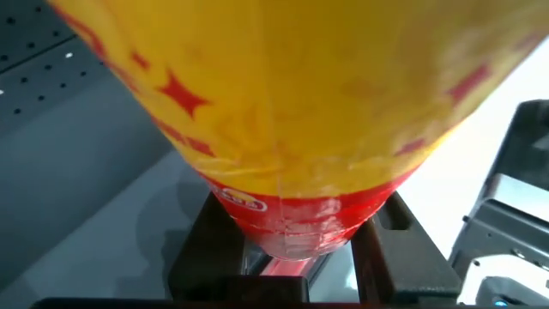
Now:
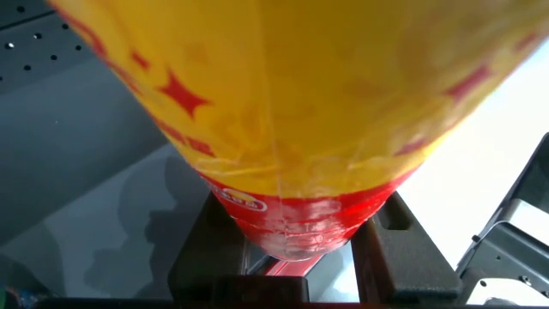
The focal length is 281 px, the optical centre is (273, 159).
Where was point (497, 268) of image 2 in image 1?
[488, 245]
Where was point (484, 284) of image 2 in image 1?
[477, 264]
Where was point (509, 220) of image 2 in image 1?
[494, 196]
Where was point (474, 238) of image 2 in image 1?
[465, 218]
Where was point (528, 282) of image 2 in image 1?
[521, 255]
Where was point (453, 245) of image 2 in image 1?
[444, 229]
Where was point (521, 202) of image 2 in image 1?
[502, 176]
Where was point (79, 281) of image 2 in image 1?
out of view
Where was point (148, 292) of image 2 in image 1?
out of view
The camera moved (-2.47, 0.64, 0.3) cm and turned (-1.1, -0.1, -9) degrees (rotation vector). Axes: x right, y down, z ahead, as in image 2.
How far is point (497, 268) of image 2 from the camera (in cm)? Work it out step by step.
Same point in image 1: (488, 245)
Lens distortion: small
Corrected for the turn = (488, 245) rotated by (1.1, 0.1, 9) degrees = (472, 272)
Disparity in x = 472 - 497 = -25 px
Pixels from centre = 472 - 273 = 199 px
Depth = (focal length * move right - pixels from centre * move ahead) / disparity = (281 * (-2.47) - 199 * 0.3) / (-25) = (-694.07 - 59.7) / (-25) = -753.77 / (-25) = 30.2 cm
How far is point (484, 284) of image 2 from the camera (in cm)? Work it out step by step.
Same point in image 1: (477, 264)
Lens distortion: small
Corrected for the turn = (477, 264) rotated by (1.1, 0.1, 9) degrees = (458, 288)
Disparity in x = 458 - 484 = -26 px
Pixels from centre = 458 - 273 = 185 px
Depth = (focal length * move right - pixels from centre * move ahead) / disparity = (281 * (-2.47) - 185 * 0.3) / (-26) = (-694.07 - 55.5) / (-26) = -749.57 / (-26) = 28.8 cm
